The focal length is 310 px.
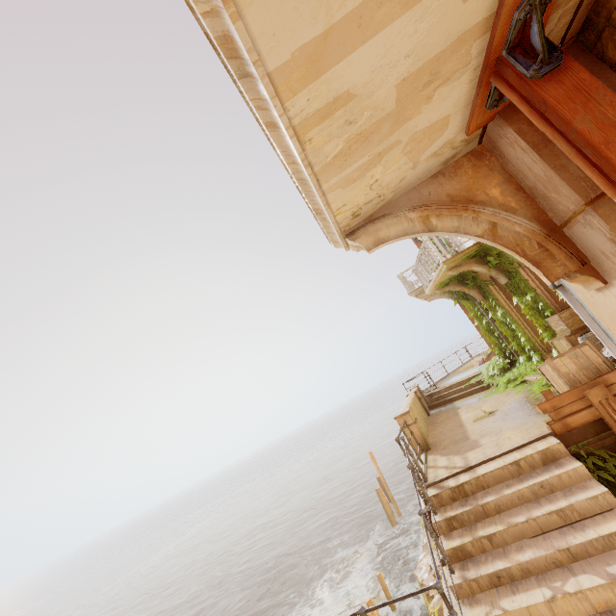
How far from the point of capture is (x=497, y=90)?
5.01ft

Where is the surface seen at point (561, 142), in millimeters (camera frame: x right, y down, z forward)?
(1070, -697, 1300)

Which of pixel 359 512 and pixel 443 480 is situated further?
pixel 359 512

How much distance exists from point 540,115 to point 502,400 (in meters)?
10.6

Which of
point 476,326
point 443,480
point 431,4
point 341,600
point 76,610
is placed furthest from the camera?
point 76,610

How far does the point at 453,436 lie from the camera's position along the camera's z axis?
8.90 m

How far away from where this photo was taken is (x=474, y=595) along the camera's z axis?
451 centimetres

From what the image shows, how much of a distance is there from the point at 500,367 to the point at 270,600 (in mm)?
26326

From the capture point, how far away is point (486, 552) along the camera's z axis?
490cm

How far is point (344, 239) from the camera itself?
7.41 ft

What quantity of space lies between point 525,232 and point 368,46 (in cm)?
139

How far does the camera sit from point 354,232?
83.4 inches

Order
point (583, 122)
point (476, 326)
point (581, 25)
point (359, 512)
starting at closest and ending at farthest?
point (583, 122)
point (581, 25)
point (476, 326)
point (359, 512)

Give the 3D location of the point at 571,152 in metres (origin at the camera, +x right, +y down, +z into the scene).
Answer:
(1.10, -0.65, 1.28)

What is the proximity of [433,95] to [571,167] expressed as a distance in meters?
0.81

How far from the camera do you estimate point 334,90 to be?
1154 mm

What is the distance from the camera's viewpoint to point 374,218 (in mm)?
2088

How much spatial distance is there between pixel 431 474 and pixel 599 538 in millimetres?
3152

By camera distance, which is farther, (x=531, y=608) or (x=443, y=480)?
(x=443, y=480)

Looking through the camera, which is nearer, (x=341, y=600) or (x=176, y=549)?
(x=341, y=600)

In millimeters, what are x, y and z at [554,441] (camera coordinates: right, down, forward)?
(4506, 2433, 5621)

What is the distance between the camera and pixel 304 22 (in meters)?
0.91

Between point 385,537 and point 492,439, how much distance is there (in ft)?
76.0
